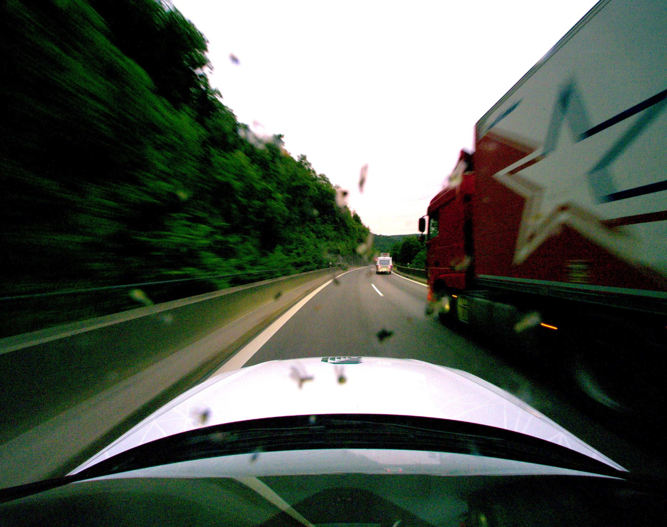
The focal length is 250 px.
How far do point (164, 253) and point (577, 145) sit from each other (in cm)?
1501

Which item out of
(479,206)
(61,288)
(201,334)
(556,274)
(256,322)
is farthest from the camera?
(61,288)

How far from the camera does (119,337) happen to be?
2.96 m

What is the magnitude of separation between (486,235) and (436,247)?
2388 millimetres

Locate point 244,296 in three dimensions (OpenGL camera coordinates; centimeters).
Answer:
(-251, -92, -668)

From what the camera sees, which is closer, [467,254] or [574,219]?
[574,219]

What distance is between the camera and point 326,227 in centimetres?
5180

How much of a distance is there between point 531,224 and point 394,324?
378cm

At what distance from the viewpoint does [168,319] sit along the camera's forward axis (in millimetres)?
3772

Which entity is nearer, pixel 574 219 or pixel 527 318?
pixel 574 219

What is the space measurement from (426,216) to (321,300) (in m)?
5.68

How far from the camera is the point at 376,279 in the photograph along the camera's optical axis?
23515 millimetres

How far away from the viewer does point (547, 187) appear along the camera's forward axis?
2.89m

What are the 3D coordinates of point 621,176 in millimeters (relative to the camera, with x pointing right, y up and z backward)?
(2426, 720, -2136)

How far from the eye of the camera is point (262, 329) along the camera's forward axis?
18.8ft

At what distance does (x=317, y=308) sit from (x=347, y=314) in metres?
1.42

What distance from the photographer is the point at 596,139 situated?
2.35m

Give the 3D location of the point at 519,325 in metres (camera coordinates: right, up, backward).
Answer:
(2.46, -0.85, -3.37)

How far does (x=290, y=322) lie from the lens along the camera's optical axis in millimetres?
6403

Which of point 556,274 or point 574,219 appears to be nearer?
point 574,219

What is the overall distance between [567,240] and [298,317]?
5.85 metres

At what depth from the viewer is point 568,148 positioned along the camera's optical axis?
2.64m

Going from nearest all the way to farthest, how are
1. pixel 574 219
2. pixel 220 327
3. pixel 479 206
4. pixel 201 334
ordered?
1. pixel 574 219
2. pixel 479 206
3. pixel 201 334
4. pixel 220 327
